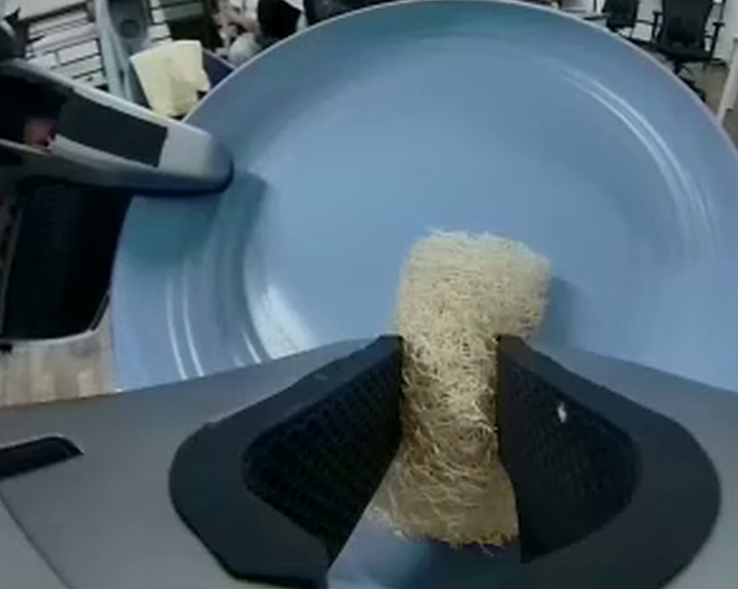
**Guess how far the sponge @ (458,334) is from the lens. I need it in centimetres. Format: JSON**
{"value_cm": 11.1}

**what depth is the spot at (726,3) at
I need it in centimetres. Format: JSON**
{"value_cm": 236.7}

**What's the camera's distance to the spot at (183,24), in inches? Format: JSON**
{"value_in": 162.9}

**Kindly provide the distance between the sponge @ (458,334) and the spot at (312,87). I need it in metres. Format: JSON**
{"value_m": 0.139}

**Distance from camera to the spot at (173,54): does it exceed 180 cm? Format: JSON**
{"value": false}

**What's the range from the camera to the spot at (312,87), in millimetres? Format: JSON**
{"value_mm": 172}

